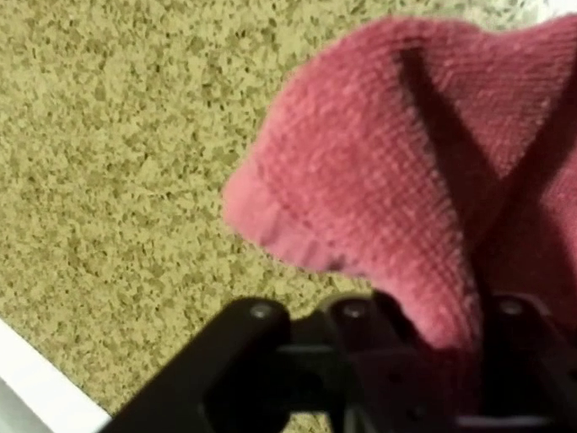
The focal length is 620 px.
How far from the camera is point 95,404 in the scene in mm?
339

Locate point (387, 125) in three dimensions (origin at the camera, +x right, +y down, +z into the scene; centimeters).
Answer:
(2.1, -1.9, 13.1)

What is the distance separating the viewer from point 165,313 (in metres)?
0.301

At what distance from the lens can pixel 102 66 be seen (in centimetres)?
29.9

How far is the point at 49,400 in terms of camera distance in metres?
0.353

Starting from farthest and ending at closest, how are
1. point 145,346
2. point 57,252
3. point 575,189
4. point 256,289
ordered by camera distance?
point 57,252, point 145,346, point 256,289, point 575,189

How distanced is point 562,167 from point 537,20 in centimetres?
5.2

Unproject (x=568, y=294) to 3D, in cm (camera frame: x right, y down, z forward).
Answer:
(8.3, 2.3, 18.0)

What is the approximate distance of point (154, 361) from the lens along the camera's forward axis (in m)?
0.311

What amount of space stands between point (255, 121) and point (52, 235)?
148 millimetres

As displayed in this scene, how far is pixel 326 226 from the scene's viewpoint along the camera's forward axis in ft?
0.431

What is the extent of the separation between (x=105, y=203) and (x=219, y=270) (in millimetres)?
75

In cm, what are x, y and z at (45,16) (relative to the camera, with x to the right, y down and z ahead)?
(-12.1, -10.0, 31.5)

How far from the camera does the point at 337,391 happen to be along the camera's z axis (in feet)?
0.387

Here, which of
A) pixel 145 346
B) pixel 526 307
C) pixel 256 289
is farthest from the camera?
pixel 145 346

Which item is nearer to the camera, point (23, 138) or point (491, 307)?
point (491, 307)

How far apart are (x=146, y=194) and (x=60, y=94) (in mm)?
73

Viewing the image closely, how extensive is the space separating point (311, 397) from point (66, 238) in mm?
247

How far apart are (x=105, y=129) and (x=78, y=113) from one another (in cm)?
1.9

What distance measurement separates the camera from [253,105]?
0.256 metres

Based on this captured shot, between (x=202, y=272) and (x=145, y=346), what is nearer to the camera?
(x=202, y=272)

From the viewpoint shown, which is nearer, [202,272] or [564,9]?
[564,9]

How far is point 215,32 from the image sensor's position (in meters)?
0.261
